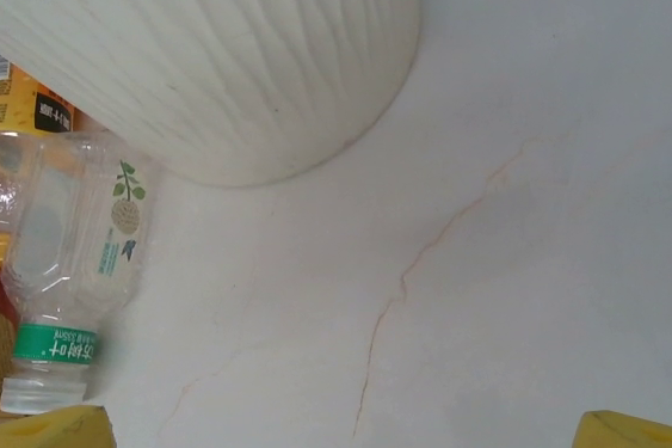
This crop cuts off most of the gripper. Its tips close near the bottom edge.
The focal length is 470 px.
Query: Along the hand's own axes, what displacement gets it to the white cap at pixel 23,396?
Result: left 0.169 meters / down 0.102 meters / forward 0.119 meters
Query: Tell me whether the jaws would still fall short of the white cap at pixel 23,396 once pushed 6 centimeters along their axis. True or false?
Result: true
